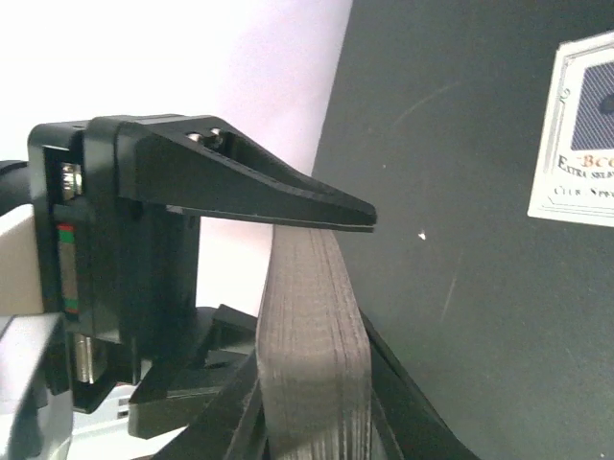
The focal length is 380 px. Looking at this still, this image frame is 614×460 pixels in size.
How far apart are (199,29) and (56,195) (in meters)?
0.45

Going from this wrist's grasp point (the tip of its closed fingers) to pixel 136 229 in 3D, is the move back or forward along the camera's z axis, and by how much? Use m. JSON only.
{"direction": "forward", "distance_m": 0.023}

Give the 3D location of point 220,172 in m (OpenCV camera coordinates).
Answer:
(-0.023, -0.016, 0.104)

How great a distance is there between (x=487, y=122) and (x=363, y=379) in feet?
0.80

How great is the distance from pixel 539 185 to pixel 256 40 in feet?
1.39

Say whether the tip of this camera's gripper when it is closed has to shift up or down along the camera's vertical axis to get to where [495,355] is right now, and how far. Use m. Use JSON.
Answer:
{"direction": "down", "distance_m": 0.047}

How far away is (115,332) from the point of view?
119 mm

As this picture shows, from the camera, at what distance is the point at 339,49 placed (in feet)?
1.74

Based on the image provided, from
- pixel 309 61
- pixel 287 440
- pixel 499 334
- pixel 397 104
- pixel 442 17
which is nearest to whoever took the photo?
pixel 287 440

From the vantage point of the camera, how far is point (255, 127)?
1.816 feet

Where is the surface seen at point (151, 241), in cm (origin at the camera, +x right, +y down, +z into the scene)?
(-5.2, 0.3, 12.8)

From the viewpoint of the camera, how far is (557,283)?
8.10 inches

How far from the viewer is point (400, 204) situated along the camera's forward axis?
340mm

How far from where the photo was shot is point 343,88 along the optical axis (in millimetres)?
453

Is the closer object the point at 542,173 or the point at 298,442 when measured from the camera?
the point at 298,442

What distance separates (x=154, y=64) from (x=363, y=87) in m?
0.27

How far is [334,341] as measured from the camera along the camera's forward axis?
0.07 metres

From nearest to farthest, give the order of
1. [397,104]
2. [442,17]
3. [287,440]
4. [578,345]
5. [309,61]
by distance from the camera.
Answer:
[287,440] → [578,345] → [442,17] → [397,104] → [309,61]

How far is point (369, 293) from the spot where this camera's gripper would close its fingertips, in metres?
0.29

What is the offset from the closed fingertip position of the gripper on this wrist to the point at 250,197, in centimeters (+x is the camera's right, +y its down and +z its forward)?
(-1.8, -4.3, 1.1)

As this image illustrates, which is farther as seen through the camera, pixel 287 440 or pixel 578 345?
pixel 578 345

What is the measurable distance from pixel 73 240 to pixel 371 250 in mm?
302

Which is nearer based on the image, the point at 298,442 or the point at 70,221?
the point at 298,442

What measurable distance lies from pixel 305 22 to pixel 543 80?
37.7 centimetres

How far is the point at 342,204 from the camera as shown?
10.8cm

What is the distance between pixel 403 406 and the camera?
6.1 centimetres

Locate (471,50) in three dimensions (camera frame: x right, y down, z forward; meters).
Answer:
(0.123, -0.132, 0.271)
